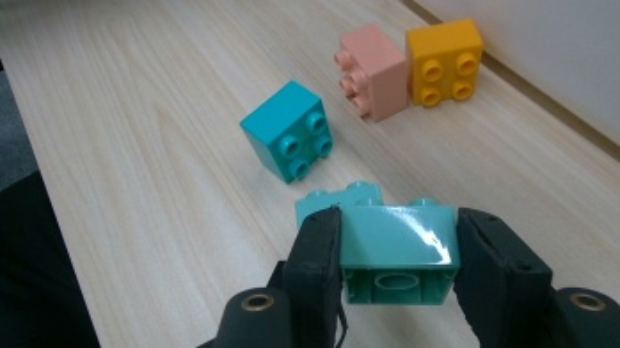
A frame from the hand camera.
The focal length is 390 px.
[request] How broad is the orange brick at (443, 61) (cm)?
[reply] 3.1 centimeters
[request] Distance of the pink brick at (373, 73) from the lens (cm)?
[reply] 16.8 centimeters
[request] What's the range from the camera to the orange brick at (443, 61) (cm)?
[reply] 17.3 centimeters
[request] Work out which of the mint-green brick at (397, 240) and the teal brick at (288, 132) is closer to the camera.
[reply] the mint-green brick
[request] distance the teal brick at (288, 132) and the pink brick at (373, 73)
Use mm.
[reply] 45 millimeters
